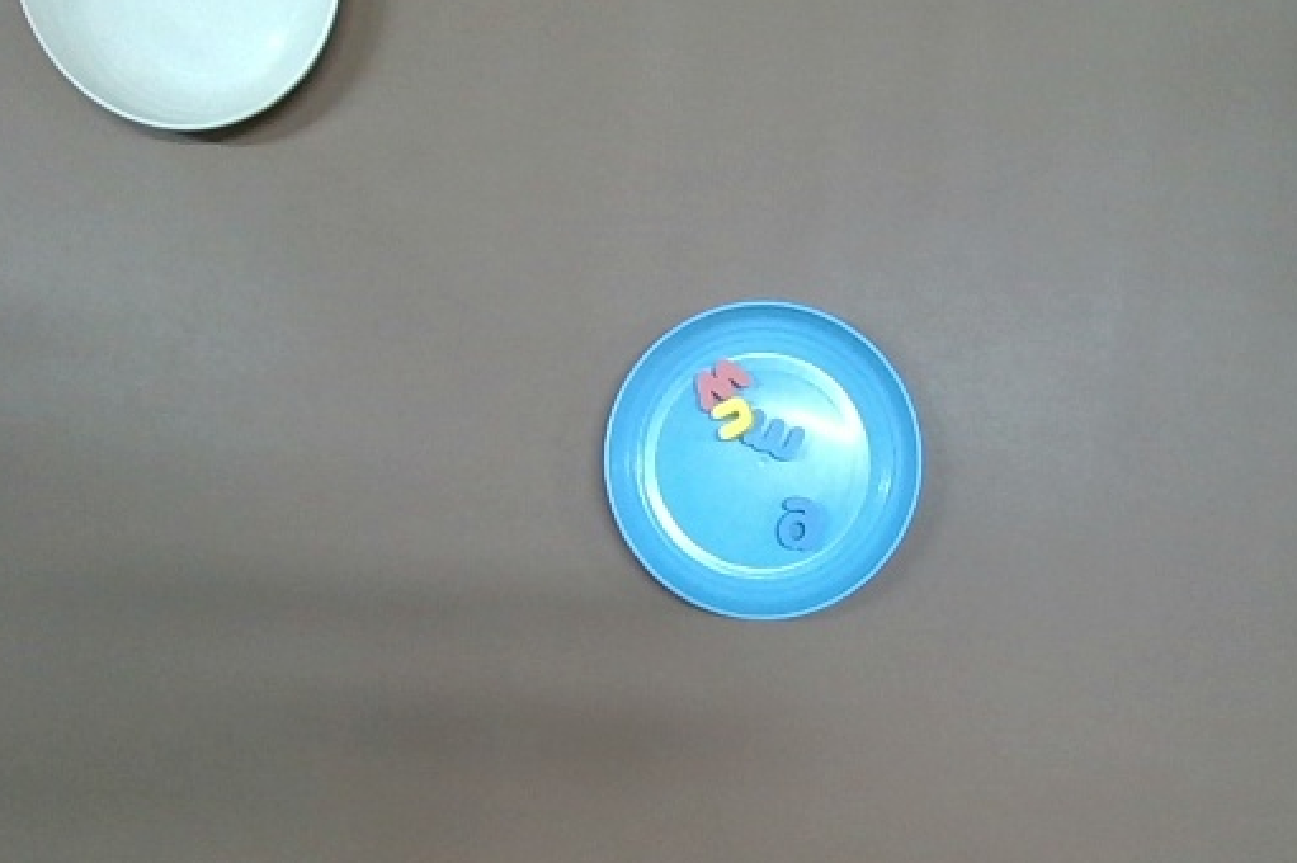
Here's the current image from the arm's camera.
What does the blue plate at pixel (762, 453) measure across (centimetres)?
I'd say 19.9 centimetres.

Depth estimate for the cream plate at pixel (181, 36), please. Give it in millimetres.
Maybe 606 millimetres.

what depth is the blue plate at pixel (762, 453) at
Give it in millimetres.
Its depth is about 631 millimetres.

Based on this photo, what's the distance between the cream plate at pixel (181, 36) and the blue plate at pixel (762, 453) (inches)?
Close to 17.5 inches.

